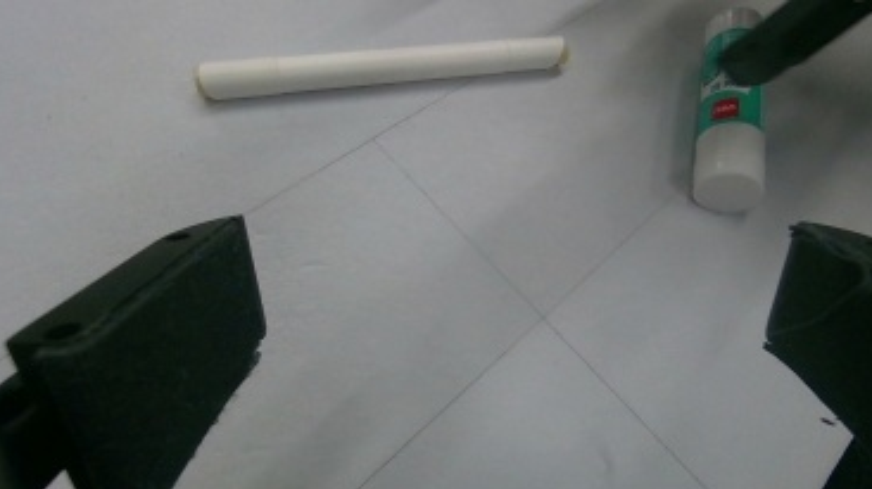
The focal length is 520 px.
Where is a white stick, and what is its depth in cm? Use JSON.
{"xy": [381, 65], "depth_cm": 20.1}
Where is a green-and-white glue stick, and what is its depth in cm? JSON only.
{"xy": [728, 112], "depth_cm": 20.4}
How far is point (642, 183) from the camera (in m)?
0.21
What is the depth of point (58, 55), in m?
0.18
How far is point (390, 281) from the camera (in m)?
0.17
